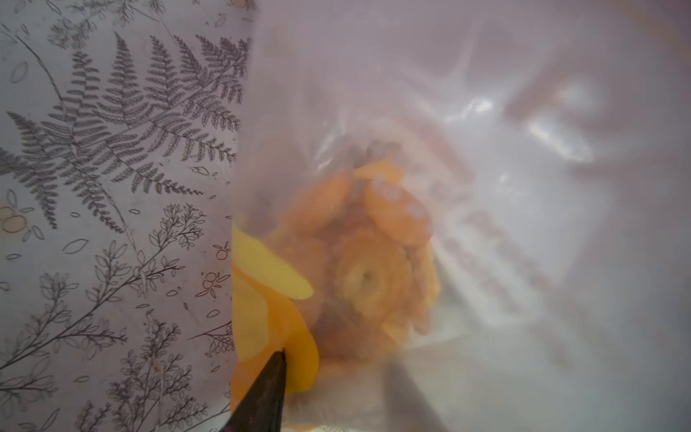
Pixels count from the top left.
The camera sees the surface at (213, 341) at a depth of 132 millimeters.
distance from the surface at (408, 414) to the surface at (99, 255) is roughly 158 millimeters
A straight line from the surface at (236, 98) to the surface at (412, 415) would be 176 millimeters long.
